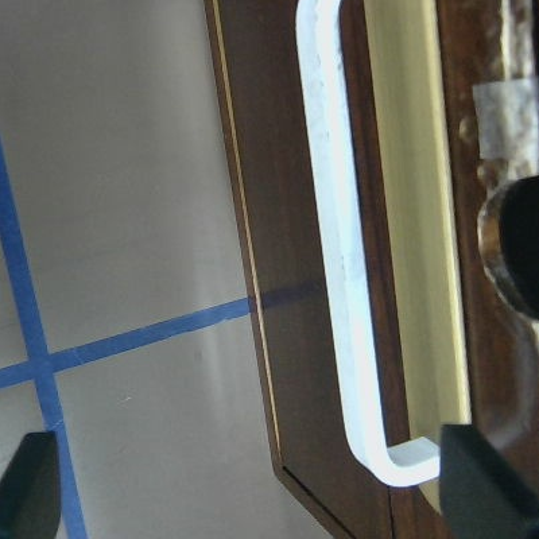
Would a 3 inches advance of the TCP along its approach vector fall short of the white handle? no
Relative to the gripper, is the white handle on the left? no
